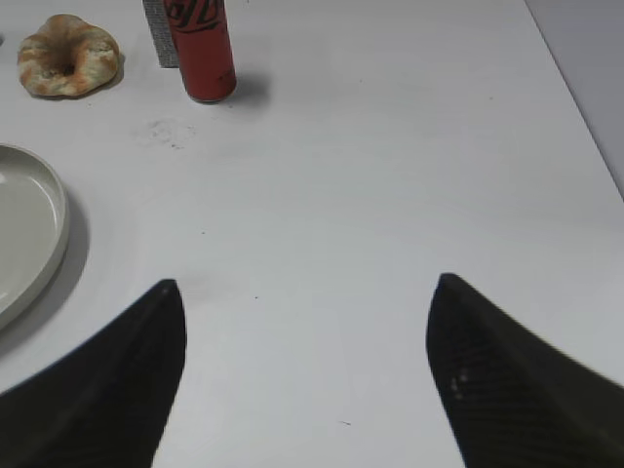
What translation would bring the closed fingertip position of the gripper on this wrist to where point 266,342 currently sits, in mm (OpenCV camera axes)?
(-34, 67, 230)

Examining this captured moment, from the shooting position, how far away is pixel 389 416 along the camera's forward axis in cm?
32.0

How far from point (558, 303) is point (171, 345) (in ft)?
1.125

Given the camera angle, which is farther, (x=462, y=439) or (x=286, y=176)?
(x=286, y=176)

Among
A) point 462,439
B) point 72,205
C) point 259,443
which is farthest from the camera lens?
point 72,205

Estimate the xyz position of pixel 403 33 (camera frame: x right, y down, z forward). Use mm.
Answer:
(109, -224, 589)

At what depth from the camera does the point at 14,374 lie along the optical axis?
339 millimetres

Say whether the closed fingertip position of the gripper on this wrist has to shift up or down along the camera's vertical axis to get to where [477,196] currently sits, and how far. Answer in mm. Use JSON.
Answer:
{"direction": "up", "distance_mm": 43}

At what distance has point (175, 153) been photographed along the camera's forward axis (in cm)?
46.9

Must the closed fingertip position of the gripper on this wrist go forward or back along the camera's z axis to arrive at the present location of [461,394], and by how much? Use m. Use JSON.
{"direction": "back", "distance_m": 0.018}

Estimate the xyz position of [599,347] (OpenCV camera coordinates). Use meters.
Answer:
(0.206, 0.095, 0.348)

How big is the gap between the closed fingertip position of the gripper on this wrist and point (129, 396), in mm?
48

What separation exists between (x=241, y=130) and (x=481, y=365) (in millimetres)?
425

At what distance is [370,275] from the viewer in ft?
1.261

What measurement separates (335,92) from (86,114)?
0.264 m

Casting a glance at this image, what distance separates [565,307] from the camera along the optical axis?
1.204 ft

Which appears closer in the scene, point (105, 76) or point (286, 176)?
point (286, 176)

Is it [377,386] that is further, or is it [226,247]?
[226,247]

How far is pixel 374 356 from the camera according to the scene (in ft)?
1.130

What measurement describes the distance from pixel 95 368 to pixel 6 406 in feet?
0.044

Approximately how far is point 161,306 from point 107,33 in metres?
0.536

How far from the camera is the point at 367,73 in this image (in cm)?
54.2

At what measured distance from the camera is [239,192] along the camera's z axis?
0.438 meters

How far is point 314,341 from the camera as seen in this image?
0.351m

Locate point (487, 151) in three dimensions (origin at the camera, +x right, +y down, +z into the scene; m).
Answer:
(0.168, -0.063, 0.467)

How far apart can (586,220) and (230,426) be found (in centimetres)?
33.5

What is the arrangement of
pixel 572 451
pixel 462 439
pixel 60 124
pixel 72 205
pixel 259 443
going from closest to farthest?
pixel 572 451 → pixel 462 439 → pixel 259 443 → pixel 72 205 → pixel 60 124
